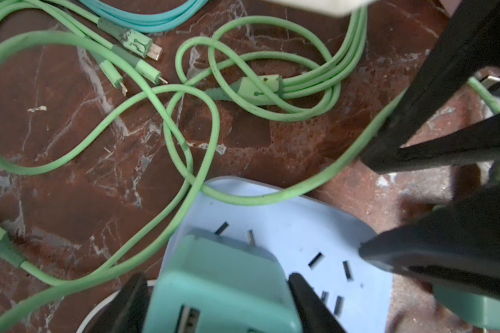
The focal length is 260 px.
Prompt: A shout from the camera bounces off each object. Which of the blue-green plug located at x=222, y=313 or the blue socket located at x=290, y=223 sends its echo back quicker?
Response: the blue-green plug

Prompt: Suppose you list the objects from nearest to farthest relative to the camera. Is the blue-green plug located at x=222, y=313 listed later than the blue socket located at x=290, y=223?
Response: no

